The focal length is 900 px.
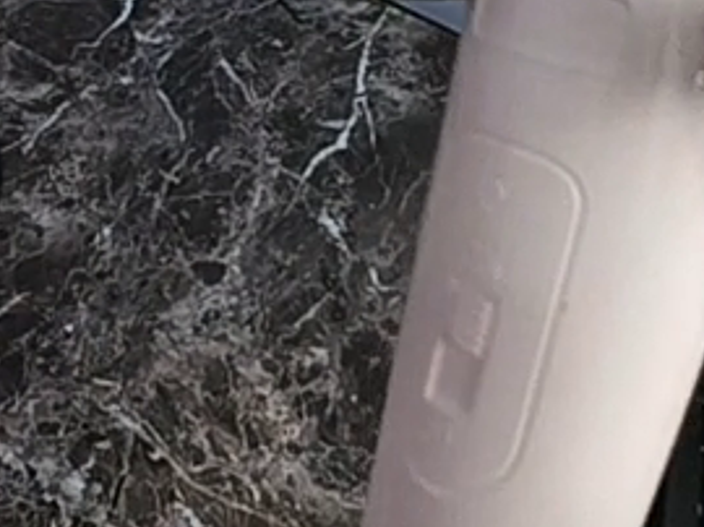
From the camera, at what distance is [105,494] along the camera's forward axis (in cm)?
35.7

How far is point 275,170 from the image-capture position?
0.499 metres

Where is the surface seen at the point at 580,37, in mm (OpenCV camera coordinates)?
(19, -18, 70)

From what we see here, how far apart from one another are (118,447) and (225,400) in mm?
56

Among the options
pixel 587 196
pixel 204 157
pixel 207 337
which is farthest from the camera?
pixel 204 157

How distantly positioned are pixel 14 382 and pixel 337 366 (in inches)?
6.01

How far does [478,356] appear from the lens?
8.2cm

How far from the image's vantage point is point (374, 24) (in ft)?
2.024

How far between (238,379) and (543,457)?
1.111ft

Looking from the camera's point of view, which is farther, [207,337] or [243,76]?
[243,76]

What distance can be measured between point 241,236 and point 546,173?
396mm

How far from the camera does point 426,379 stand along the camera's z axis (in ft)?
0.286

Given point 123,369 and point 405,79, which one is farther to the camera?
point 405,79

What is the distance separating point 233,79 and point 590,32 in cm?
48.3

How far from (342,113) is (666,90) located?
1.592 feet

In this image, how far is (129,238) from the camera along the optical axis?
1.445ft

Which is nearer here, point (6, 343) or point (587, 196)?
point (587, 196)

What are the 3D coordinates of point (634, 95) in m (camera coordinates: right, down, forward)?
(0.023, -0.014, 0.070)

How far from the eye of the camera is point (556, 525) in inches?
3.37

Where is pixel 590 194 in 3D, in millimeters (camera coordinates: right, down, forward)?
(20, -6, 73)

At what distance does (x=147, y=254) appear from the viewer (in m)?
0.438

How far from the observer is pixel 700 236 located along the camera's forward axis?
0.246 feet

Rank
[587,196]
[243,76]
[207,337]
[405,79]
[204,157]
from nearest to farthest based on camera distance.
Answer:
1. [587,196]
2. [207,337]
3. [204,157]
4. [243,76]
5. [405,79]
